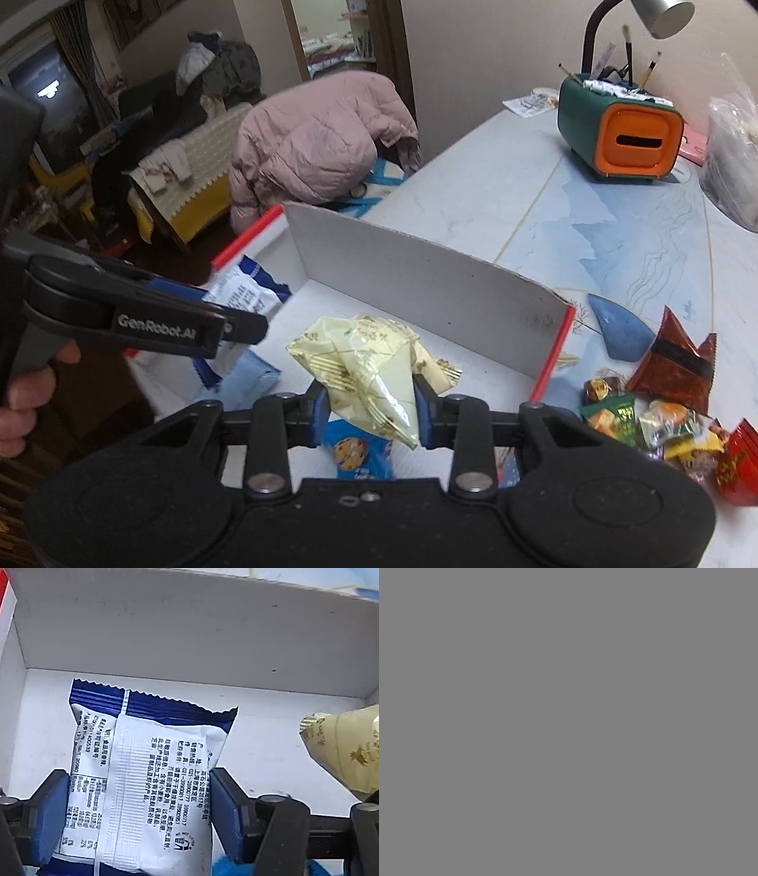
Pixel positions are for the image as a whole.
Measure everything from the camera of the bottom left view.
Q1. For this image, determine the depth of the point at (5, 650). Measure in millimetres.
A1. 237 mm

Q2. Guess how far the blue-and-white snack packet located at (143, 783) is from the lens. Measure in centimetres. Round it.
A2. 15 cm

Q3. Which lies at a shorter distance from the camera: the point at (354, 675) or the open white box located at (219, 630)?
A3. the open white box located at (219, 630)

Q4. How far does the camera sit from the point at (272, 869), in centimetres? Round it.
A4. 8 cm

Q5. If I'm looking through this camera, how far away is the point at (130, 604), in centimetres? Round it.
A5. 25 cm

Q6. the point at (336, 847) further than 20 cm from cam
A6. no

